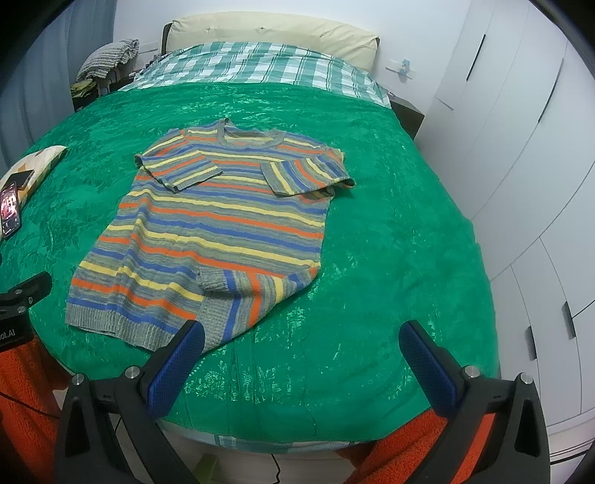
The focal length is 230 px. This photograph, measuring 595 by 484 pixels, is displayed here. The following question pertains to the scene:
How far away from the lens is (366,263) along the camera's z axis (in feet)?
1.109

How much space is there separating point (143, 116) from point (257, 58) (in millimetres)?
935

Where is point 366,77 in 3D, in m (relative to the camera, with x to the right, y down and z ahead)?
(0.458, -1.227, 1.196)

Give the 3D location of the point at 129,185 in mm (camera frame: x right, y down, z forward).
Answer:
(-343, -141, 357)

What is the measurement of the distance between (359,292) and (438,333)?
0.143 metres

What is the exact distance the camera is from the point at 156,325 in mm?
226

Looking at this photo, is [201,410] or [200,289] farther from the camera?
[200,289]

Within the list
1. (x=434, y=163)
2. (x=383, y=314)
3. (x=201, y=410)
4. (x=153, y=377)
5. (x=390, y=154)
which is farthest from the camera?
(x=434, y=163)

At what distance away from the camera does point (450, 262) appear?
366mm

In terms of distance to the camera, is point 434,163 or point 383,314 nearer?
point 383,314

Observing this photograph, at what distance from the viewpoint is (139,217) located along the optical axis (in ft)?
0.999

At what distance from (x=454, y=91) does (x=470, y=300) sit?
1.699 metres

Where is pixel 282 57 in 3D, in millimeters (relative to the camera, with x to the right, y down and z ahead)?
(-108, -1248, 1063)

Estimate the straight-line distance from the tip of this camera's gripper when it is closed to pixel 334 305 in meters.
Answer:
0.171

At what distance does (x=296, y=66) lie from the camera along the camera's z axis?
3.448ft

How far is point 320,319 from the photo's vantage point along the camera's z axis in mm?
278

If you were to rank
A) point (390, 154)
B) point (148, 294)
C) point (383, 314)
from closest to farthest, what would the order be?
point (148, 294) < point (383, 314) < point (390, 154)

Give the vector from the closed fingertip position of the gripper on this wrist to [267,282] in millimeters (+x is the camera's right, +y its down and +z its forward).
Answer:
(-39, -6, 134)

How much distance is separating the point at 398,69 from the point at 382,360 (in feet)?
6.641

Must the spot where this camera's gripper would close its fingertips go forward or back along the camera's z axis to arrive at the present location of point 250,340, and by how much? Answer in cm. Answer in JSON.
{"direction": "forward", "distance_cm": 12.0}

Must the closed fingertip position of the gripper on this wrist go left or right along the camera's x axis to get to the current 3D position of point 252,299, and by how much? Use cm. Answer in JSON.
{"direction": "left", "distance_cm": 5.5}

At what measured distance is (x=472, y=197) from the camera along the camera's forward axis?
991mm

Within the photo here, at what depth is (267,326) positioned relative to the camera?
263 millimetres

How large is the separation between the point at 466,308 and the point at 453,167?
1.269 metres

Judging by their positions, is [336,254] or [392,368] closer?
[392,368]

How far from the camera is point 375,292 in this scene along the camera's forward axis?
12.30 inches

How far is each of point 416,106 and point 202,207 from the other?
199.7 cm
